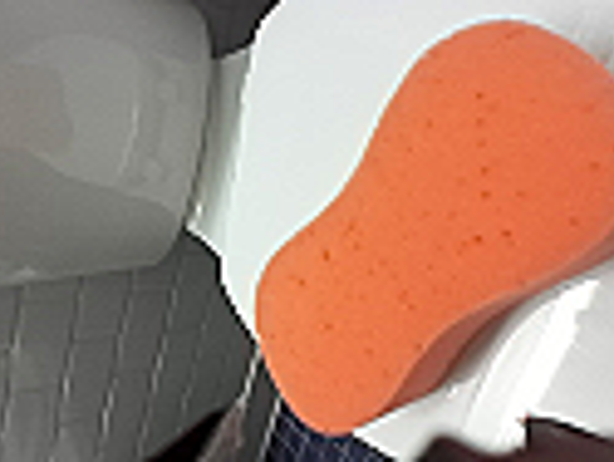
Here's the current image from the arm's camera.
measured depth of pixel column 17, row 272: 0.463 m
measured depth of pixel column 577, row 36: 0.213 m
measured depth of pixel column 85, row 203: 0.450 m
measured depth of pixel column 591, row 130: 0.152 m
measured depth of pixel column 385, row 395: 0.209 m
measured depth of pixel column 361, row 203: 0.222 m
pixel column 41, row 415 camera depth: 0.686 m
